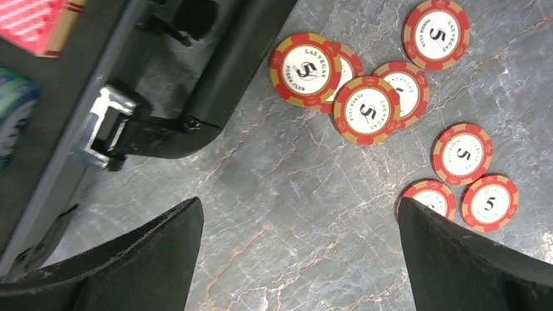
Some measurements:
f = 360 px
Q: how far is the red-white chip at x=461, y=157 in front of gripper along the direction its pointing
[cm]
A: 6.5 cm.
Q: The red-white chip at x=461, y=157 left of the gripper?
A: No.
